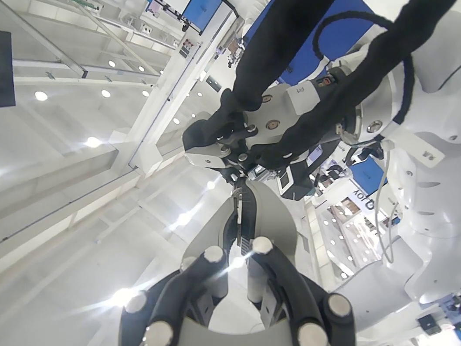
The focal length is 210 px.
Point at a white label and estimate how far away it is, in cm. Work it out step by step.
Position in the image: (303, 94)
Edge pixels: (292, 102), (316, 92)
Apparent size = √((316 − 292)² + (102 − 92)²) = 26 px
True size ≈ 2.1 cm
Distance = focal length × true size ÷ apparent size = 210 × 2.1 ÷ 26 = 17.0 cm
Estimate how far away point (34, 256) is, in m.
4.084
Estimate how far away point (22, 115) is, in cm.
426.2
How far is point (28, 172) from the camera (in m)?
4.111
